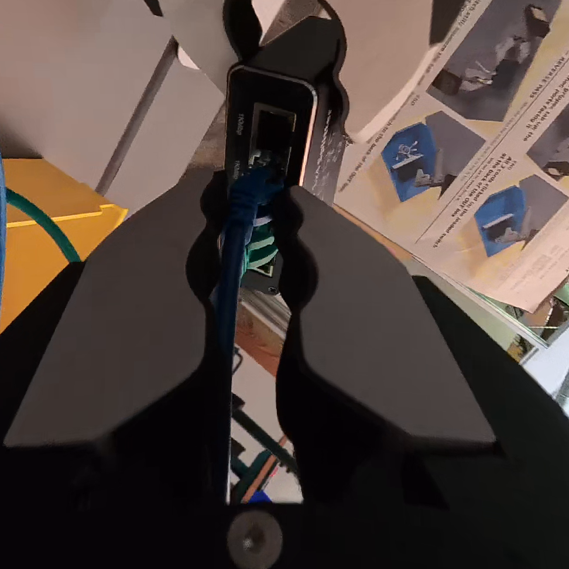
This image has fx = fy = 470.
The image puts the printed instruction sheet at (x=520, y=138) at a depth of eighteen inches.
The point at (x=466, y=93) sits seventeen inches from the camera.
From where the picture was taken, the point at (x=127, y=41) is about sixteen inches away.
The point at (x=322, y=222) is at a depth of four inches.
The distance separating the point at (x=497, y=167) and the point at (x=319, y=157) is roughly sixteen inches.
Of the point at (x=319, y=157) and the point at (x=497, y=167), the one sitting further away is the point at (x=497, y=167).
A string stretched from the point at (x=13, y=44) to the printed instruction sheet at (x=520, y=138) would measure eighteen inches.
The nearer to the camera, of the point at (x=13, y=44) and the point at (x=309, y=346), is the point at (x=309, y=346).
